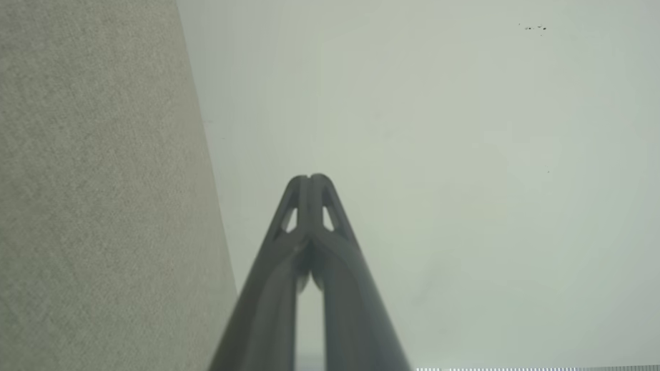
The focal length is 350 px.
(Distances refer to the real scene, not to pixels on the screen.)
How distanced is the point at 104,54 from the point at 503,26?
0.57m

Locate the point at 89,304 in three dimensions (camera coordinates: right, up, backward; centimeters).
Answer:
(-14.3, -7.1, -20.4)

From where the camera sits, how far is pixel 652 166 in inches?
27.05

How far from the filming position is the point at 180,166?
1.061ft

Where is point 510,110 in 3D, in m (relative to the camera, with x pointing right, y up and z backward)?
(0.332, 0.139, -0.640)

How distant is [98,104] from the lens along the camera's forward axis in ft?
0.66

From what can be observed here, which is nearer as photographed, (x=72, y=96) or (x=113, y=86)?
(x=72, y=96)

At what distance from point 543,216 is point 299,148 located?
21.26 inches

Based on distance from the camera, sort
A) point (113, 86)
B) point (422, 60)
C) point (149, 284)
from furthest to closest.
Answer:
point (422, 60) > point (149, 284) > point (113, 86)

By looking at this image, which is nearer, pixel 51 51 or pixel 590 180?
pixel 51 51

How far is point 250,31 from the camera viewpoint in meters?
0.55

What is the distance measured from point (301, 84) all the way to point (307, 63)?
0.130ft

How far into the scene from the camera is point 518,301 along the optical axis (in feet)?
2.93

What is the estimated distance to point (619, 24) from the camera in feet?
1.77

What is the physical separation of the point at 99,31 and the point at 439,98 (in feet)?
1.80

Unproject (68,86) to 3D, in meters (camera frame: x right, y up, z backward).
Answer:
(-0.142, 0.053, -0.178)

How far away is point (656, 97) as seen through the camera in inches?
23.97

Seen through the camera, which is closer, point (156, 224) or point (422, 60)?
point (156, 224)

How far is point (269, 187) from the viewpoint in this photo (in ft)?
2.48

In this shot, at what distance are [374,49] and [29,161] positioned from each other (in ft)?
1.69

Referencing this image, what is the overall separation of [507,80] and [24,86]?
658 millimetres

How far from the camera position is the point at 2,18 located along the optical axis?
0.447 ft

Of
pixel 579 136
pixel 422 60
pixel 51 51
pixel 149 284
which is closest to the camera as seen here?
pixel 51 51
